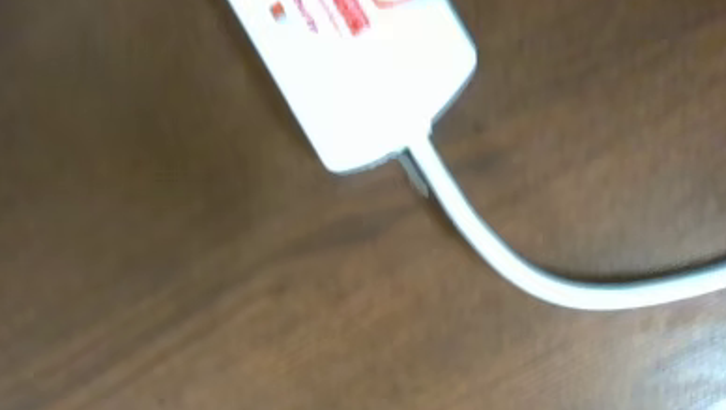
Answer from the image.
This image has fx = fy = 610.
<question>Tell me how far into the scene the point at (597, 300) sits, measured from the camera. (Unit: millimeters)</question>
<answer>~219 mm.</answer>
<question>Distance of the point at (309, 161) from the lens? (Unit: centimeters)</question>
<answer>~24.1 cm.</answer>
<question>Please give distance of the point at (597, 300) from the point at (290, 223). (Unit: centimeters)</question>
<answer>~12.1 cm.</answer>
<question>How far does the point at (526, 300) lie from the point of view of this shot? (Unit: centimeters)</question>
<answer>~23.2 cm.</answer>
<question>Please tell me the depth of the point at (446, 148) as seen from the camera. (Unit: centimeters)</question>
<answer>~23.5 cm.</answer>
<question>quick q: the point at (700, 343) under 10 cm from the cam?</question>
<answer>No.</answer>
